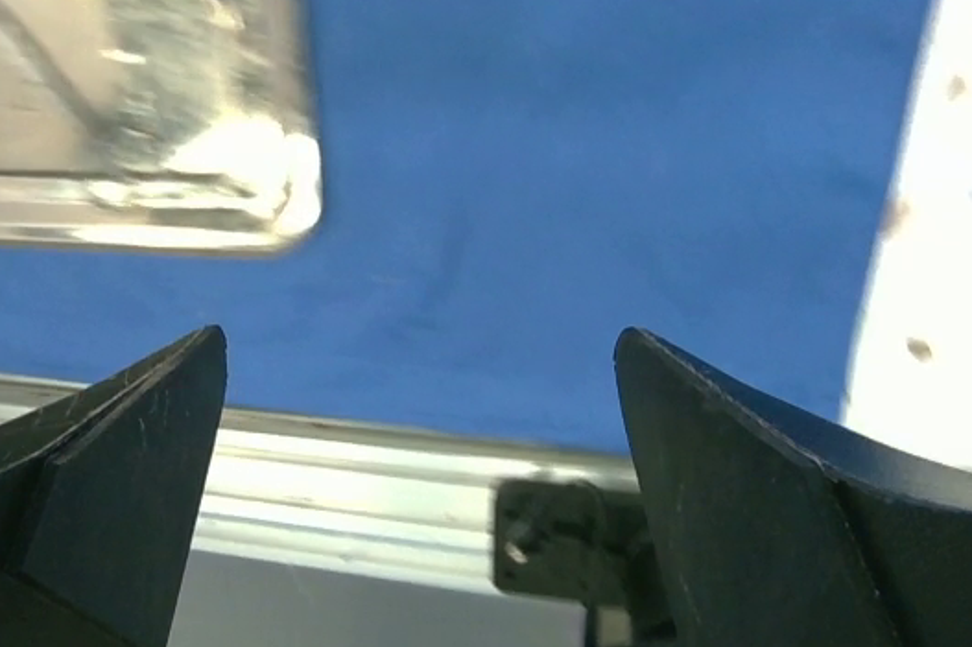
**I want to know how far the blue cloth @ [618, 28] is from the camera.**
28.2cm

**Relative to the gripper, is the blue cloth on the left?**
nope

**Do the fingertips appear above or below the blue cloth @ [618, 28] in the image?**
below

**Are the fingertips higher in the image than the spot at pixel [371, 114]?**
nope

